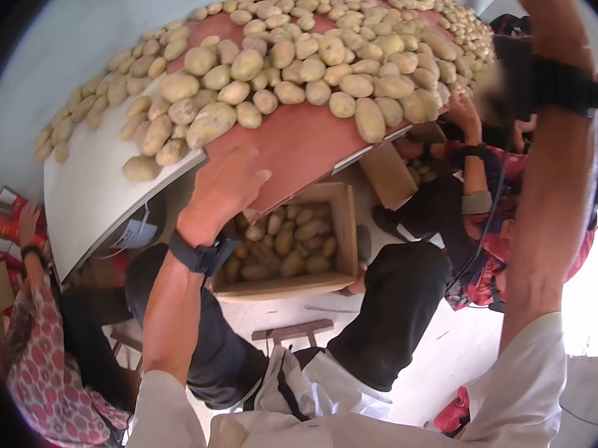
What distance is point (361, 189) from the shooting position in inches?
38.93

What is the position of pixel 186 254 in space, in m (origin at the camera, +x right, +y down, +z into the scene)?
(-0.128, 0.034, 0.237)

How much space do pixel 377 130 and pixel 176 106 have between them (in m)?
0.413

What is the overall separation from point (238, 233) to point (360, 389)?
0.568 m

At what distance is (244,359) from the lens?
394mm

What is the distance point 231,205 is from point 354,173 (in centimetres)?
83.8

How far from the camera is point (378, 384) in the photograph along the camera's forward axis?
355 mm

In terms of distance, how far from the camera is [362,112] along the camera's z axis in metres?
0.438

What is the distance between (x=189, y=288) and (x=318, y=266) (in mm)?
545

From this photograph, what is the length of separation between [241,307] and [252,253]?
0.218 m

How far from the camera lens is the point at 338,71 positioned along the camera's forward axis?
17.85 inches

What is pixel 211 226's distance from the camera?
0.245 metres

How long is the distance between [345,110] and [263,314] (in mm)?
704

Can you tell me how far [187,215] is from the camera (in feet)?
0.815

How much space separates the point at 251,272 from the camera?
28.69 inches

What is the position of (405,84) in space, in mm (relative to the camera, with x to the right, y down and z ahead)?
(239, -327, 417)

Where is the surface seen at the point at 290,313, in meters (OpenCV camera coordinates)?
(-0.036, 0.327, 0.796)

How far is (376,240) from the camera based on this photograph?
0.834 meters
